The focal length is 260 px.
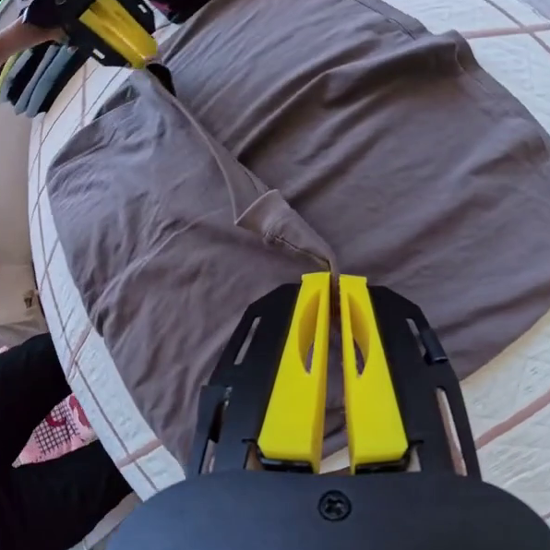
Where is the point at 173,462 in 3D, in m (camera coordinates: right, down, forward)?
(-0.140, 0.219, 0.258)

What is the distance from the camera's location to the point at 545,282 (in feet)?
0.397

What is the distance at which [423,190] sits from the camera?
16.7 centimetres

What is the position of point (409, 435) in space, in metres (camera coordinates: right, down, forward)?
(0.033, 0.042, 0.052)

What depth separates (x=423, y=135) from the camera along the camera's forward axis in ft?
0.533

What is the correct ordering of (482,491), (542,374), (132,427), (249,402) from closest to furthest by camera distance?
(482,491) < (249,402) < (542,374) < (132,427)

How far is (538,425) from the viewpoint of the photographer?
0.381 feet

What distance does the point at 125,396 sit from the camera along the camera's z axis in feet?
0.937

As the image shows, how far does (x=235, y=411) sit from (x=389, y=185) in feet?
0.607

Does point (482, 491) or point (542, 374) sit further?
point (542, 374)

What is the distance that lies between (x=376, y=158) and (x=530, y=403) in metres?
0.245

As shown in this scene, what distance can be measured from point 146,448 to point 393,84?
0.479 metres

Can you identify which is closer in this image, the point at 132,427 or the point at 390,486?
the point at 390,486

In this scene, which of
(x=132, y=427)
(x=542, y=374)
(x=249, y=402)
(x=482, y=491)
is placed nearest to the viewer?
(x=482, y=491)

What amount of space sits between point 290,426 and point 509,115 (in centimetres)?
27.0

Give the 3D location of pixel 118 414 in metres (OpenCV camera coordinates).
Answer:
(-0.229, 0.177, 0.298)

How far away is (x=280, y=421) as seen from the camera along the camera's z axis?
64 mm

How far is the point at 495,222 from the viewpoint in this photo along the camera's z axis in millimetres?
147

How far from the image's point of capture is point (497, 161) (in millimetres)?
139

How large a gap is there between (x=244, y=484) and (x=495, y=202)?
222mm

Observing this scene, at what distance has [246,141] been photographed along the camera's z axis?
225 millimetres

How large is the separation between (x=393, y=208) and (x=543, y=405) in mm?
219
